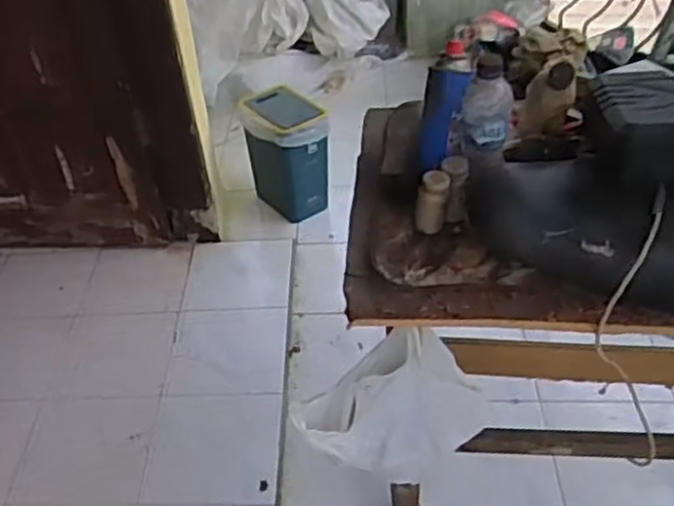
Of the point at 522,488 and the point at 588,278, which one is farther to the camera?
the point at 522,488

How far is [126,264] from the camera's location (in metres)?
2.21

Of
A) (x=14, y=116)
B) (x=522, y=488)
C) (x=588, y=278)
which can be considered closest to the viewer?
(x=588, y=278)

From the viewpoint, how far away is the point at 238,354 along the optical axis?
1.91 meters

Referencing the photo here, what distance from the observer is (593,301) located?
0.93 meters

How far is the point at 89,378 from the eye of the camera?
1.82 meters

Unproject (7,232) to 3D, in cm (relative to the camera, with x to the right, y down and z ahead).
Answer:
(-103.5, -6.5, 223.4)

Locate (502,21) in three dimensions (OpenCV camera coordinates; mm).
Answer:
(569, -803, 2653)

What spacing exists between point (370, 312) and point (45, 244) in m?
1.60

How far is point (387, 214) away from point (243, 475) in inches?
31.00

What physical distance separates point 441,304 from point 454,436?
0.33 metres

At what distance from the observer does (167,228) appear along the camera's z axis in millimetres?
2177

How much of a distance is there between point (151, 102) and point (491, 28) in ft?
4.18

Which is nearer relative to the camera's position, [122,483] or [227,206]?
[122,483]

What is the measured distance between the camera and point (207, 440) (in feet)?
5.43

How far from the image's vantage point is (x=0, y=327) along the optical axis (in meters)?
2.02

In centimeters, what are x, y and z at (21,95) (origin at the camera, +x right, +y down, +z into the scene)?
(-87.0, -43.6, 197.9)

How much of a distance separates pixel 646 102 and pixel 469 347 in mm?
836

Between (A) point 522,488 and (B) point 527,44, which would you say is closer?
(A) point 522,488

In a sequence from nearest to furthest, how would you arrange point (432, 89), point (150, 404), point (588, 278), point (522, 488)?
point (588, 278)
point (432, 89)
point (522, 488)
point (150, 404)

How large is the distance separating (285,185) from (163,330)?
1.994 ft

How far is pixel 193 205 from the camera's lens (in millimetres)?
2174

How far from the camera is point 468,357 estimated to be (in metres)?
1.68
